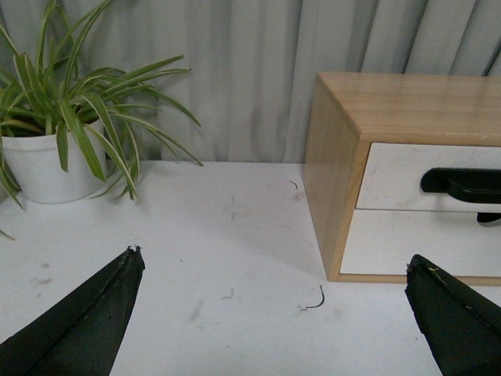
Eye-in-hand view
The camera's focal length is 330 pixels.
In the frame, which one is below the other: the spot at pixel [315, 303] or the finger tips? the spot at pixel [315, 303]
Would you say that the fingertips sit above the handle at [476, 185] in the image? no
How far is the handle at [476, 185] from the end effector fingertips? about 313 millimetres
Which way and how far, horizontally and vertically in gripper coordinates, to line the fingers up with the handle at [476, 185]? 224 millimetres right, 95 millimetres down
